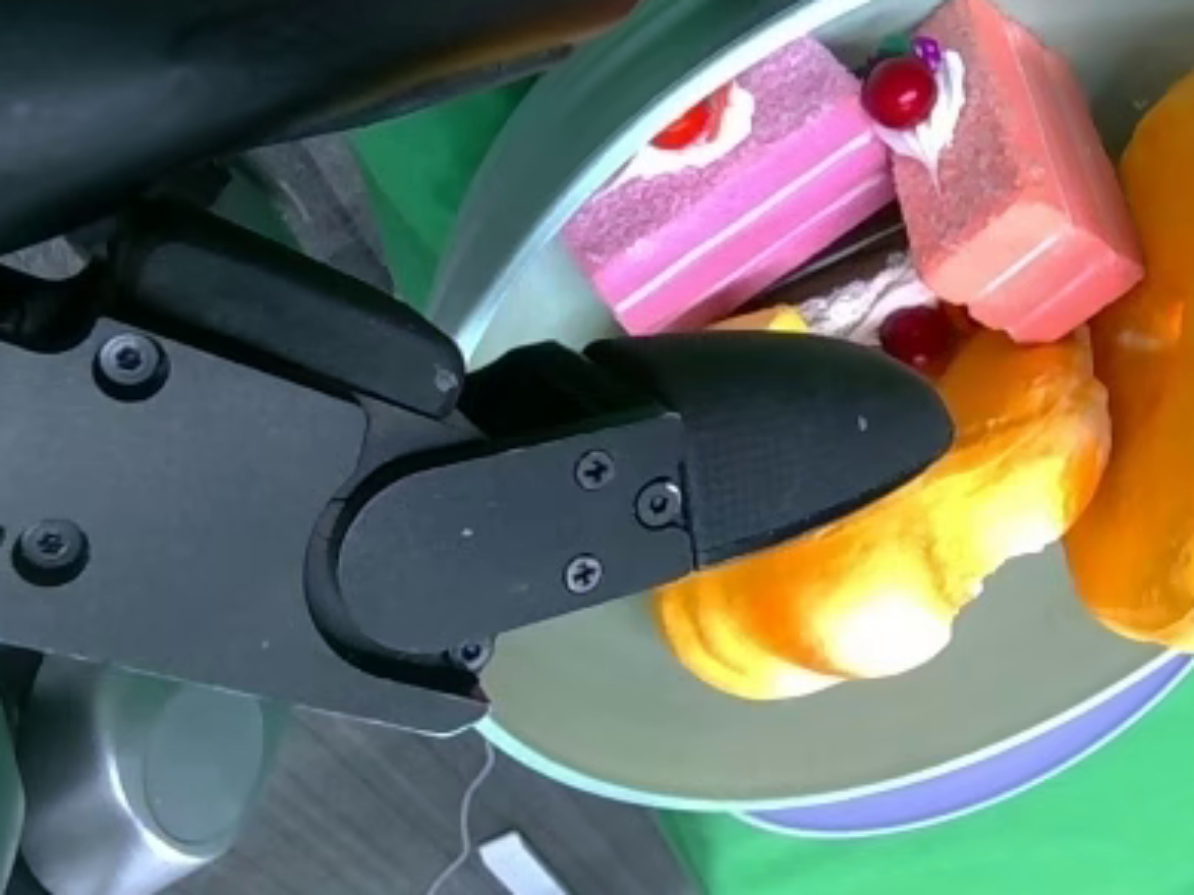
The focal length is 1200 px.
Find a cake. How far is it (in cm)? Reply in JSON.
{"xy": [1021, 172], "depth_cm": 19.6}
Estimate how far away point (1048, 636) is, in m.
0.30
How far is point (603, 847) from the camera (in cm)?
173.3
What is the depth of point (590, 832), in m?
1.70
